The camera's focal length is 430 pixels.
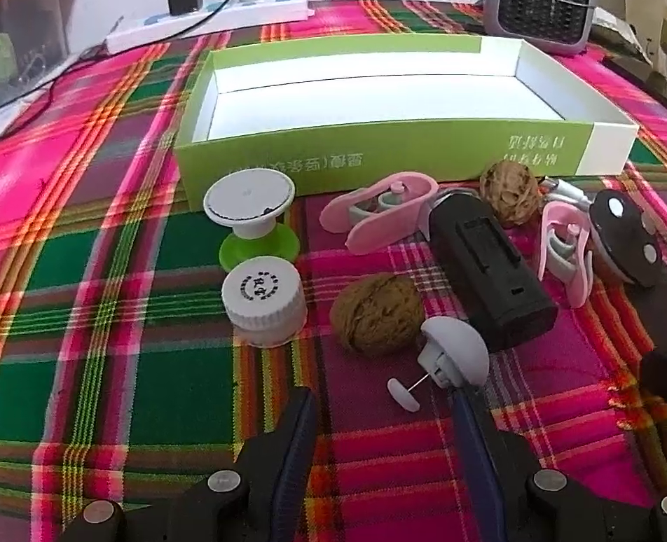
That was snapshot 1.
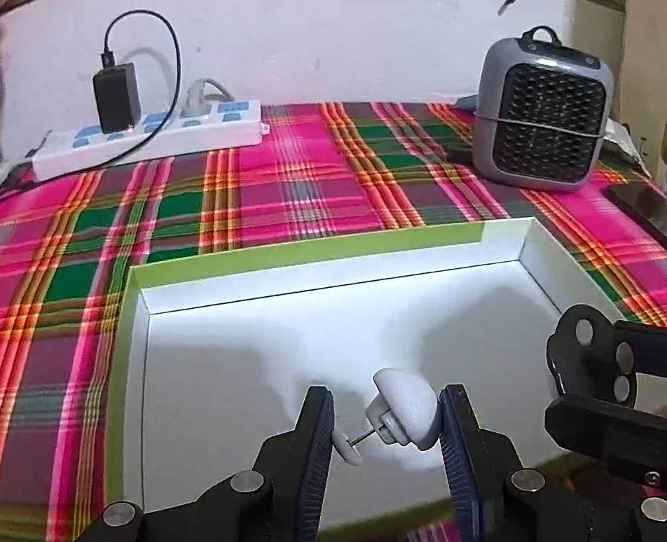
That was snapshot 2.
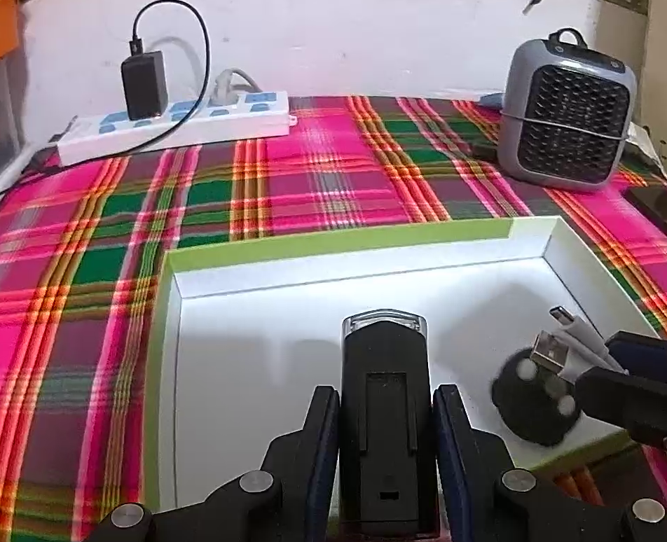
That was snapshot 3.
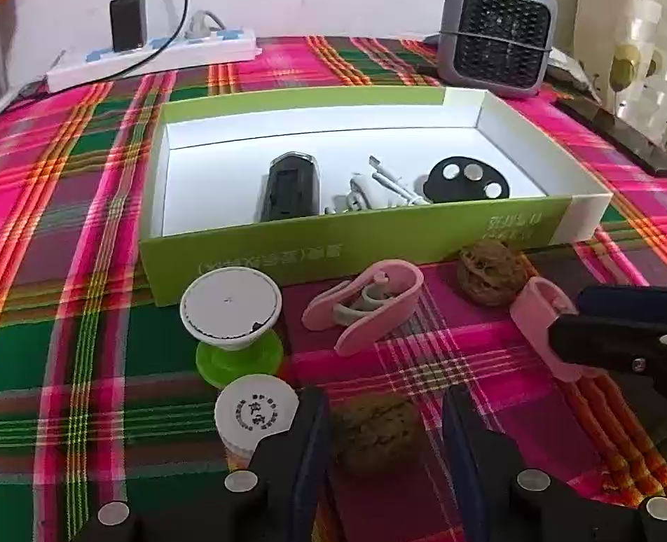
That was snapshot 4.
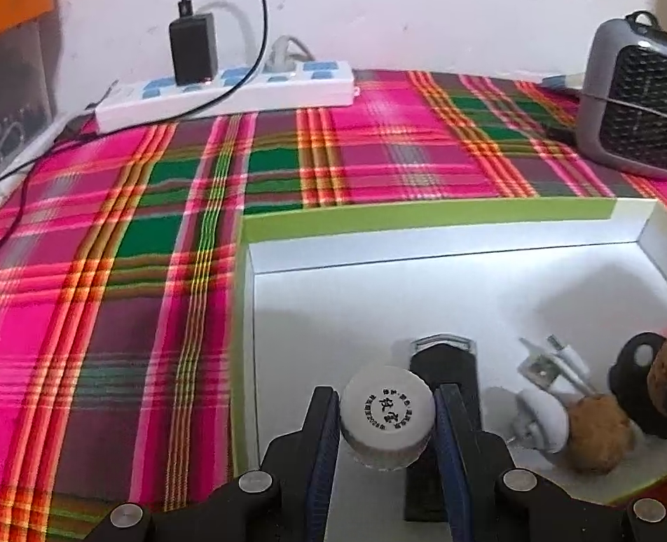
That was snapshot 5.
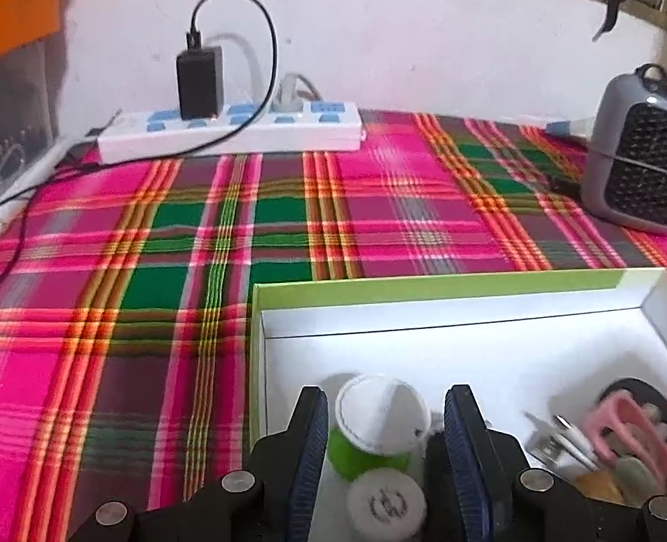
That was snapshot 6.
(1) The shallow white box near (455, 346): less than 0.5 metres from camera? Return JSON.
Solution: {"result": true}
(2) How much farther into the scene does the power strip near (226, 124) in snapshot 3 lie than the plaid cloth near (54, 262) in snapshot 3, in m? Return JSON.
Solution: {"result_m": 0.133}
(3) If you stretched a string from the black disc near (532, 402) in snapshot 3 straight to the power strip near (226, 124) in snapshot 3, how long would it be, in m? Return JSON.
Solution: {"result_m": 0.366}
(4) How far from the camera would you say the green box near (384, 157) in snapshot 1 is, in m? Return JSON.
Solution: {"result_m": 0.188}
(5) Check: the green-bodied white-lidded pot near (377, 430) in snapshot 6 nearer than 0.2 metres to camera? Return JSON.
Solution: {"result": true}
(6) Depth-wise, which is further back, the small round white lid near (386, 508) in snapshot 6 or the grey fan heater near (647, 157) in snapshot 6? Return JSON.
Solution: {"result": "grey fan heater"}
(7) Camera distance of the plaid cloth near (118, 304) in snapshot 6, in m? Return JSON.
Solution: {"result_m": 0.228}
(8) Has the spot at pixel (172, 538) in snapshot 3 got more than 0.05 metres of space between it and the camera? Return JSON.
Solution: {"result": true}
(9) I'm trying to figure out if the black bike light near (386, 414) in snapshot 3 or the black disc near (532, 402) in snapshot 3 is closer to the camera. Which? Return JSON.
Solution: {"result": "black bike light"}
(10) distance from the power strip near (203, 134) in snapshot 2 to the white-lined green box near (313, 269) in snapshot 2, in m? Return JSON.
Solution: {"result_m": 0.240}
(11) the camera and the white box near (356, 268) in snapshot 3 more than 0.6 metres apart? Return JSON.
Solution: {"result": false}
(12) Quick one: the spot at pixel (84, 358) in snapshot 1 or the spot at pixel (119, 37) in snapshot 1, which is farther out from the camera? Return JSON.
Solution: {"result": "spot at pixel (119, 37) in snapshot 1"}
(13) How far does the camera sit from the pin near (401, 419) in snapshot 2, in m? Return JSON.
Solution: {"result_m": 0.106}
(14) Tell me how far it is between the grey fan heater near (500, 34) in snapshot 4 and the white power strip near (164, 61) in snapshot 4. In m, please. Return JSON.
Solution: {"result_m": 0.364}
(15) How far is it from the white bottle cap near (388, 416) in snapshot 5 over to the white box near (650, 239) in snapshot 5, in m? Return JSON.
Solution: {"result_m": 0.220}
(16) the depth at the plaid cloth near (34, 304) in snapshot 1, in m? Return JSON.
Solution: {"result_m": 0.166}
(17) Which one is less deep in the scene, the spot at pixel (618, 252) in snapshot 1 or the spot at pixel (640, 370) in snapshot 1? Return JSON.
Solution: {"result": "spot at pixel (640, 370) in snapshot 1"}
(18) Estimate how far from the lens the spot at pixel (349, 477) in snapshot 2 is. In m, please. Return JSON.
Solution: {"result_m": 0.163}
